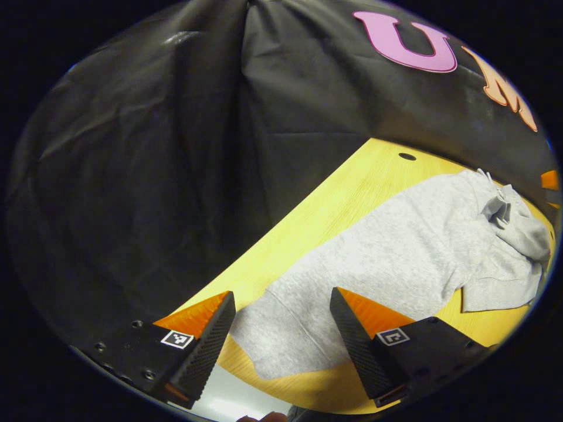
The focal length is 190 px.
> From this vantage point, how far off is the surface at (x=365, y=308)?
3.9 inches
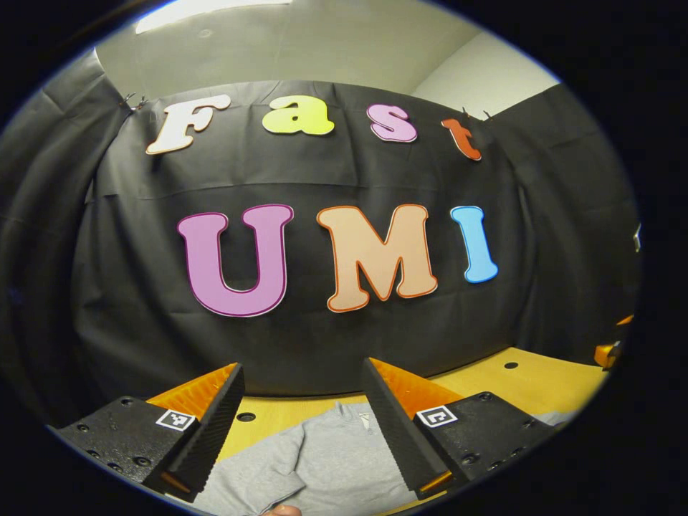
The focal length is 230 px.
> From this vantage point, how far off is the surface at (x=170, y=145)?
19.5 inches
